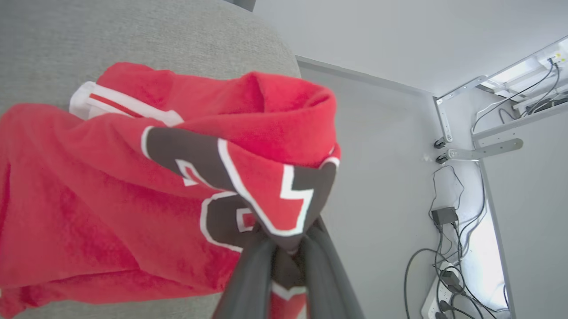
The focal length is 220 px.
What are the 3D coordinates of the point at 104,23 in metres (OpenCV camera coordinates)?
(-0.194, -0.147, 0.227)

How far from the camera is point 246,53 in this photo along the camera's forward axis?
304 millimetres

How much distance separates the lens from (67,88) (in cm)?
18.9

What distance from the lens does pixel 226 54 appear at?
28.7cm

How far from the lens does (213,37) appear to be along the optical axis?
0.288 meters

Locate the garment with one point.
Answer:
[132, 199]

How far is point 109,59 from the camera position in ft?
0.705

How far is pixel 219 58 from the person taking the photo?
11.01 inches

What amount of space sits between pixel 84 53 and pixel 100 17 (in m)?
0.054

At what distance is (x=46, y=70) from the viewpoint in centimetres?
18.5

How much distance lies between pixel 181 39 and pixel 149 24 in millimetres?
39

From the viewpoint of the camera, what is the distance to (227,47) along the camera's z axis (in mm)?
292

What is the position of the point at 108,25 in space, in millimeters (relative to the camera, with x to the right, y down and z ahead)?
(-191, -145, 227)
